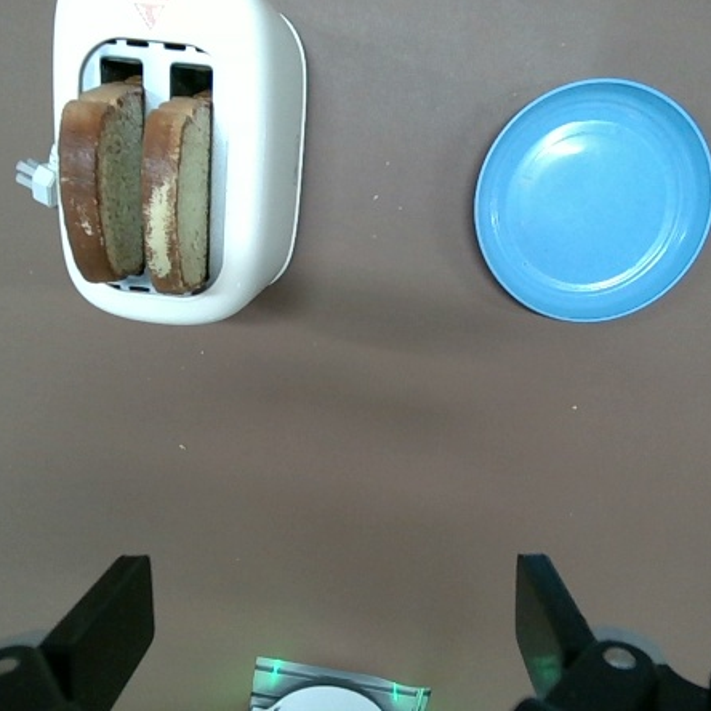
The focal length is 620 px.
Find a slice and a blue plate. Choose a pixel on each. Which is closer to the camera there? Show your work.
Slice: at (101, 122), depth ≈ 31.1 cm
Blue plate: at (596, 189), depth ≈ 52.1 cm
Depths: 31.1 < 52.1
Answer: slice
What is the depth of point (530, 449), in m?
0.596
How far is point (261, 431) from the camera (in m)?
0.595
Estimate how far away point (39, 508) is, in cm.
62.4
